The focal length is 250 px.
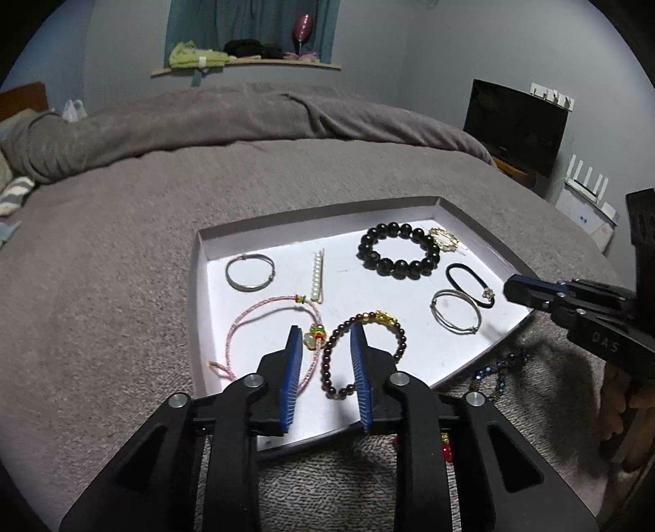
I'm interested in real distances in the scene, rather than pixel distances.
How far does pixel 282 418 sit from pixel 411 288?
0.18 metres

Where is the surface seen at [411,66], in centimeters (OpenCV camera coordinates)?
(79.5, -194.9, 172.7)

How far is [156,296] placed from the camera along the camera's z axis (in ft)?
0.59

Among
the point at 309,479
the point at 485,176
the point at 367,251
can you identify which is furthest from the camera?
the point at 485,176

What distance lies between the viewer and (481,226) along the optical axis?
0.25 metres

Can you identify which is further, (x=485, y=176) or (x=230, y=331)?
(x=485, y=176)

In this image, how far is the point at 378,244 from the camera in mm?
261

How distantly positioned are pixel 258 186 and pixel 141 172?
0.957ft

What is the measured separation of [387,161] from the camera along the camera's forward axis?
51.1cm

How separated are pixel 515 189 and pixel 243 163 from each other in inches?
28.25

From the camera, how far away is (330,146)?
1.819ft

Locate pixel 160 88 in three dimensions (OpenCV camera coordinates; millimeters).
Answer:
(-1308, -1427, 1250)

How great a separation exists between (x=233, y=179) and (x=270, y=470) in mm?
390

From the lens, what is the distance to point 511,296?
0.15 m

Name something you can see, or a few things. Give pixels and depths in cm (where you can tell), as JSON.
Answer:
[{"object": "dark red bead bracelet", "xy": [392, 327]}, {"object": "pearl clip", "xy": [317, 276], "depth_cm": 21.8}, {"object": "black bead bracelet", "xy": [398, 251]}, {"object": "grey blanket", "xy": [122, 286], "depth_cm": 18.0}, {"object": "pink cord bracelet", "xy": [262, 315]}, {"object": "white shallow tray", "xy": [409, 208], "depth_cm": 29.2}]

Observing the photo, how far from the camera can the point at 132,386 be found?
0.12 metres

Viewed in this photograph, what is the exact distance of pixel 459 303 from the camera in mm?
206

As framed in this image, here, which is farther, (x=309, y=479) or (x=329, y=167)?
(x=329, y=167)
